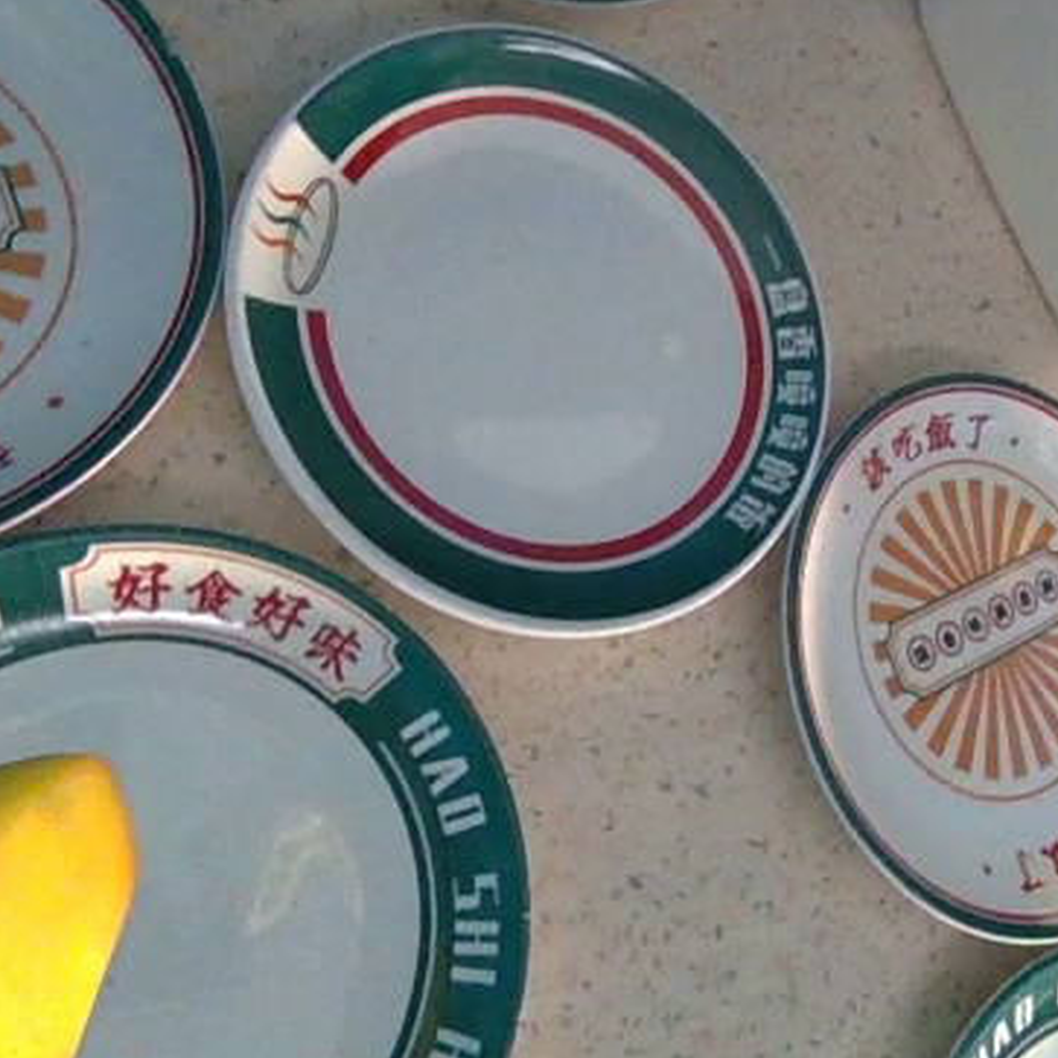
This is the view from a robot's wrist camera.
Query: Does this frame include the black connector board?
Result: No
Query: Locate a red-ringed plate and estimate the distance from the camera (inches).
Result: x=520, y=324, 13.0 inches
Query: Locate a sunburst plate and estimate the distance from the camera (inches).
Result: x=998, y=651, 15.1 inches
